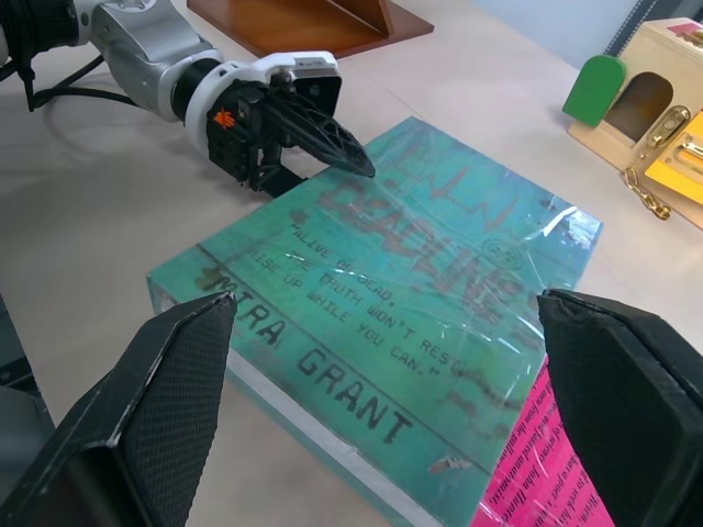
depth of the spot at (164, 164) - 13 in
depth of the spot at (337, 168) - 10 in
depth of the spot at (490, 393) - 7 in
